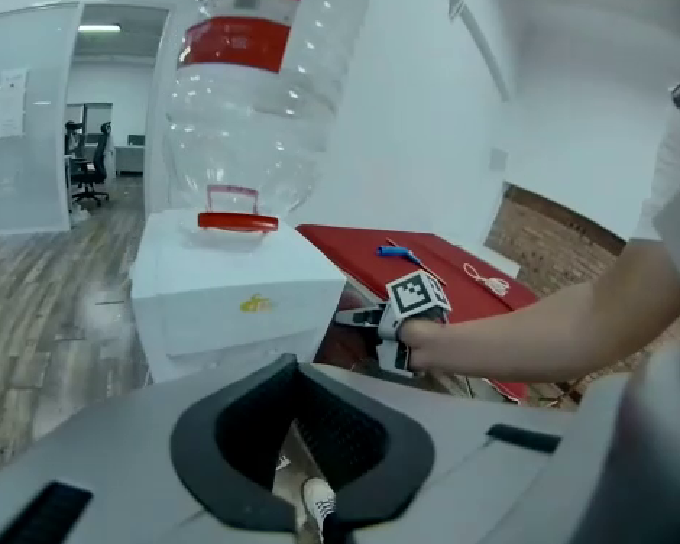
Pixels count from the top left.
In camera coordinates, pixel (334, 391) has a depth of 3.1 inches.
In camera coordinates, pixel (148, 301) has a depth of 7.0 inches.
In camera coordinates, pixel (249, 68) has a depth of 6.4 inches.
